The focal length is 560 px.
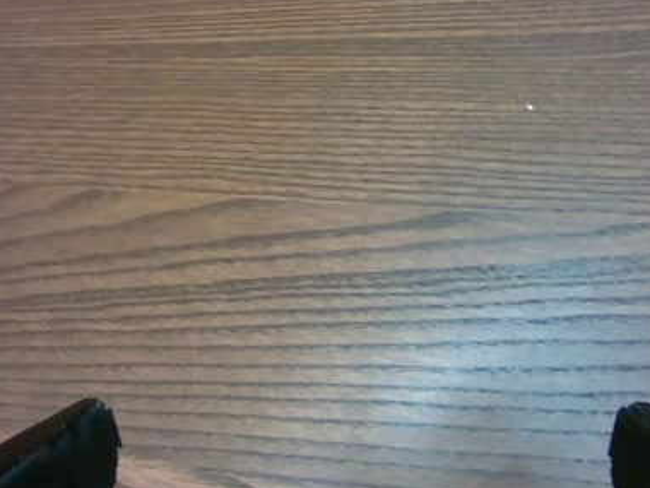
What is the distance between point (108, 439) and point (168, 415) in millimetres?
152

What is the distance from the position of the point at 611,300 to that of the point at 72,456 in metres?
0.196

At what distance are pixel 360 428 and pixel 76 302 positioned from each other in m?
0.149

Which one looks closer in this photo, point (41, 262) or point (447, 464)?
point (447, 464)

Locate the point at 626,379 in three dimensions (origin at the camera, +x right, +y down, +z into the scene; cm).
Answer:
(11.3, 5.1, 20.1)

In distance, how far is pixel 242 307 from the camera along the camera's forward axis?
0.250 meters

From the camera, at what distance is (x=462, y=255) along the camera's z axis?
0.232m

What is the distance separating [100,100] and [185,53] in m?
0.054

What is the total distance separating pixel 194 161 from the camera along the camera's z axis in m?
0.283

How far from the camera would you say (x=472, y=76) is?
0.260 metres

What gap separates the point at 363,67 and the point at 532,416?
7.08 inches

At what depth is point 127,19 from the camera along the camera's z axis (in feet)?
1.080

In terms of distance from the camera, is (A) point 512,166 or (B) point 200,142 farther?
(B) point 200,142

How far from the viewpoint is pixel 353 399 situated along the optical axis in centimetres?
22.5

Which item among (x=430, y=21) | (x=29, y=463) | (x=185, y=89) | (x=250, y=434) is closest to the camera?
(x=29, y=463)

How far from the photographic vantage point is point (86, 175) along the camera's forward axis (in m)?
0.297

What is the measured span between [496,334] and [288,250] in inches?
3.85

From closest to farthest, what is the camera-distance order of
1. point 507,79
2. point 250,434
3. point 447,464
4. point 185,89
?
point 447,464, point 250,434, point 507,79, point 185,89

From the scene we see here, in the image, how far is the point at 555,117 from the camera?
0.796 feet

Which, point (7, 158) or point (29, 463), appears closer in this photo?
point (29, 463)

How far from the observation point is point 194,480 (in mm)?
230

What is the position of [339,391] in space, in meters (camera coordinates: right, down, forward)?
(0.006, 0.059, 0.227)

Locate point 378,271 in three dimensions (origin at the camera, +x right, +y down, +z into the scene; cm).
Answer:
(2.4, 1.2, 23.9)
